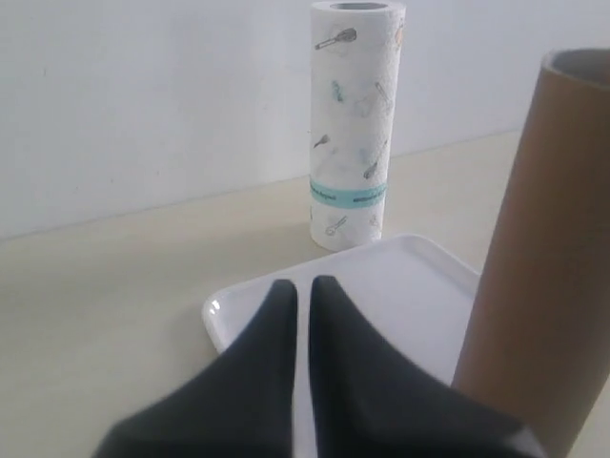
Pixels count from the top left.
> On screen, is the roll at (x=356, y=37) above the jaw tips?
Yes
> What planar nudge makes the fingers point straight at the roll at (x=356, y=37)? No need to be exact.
Right 0.04 m; up 0.07 m
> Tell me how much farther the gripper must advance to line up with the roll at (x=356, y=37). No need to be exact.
0.32 m
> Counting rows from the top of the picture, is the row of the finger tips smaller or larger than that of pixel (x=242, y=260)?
Larger
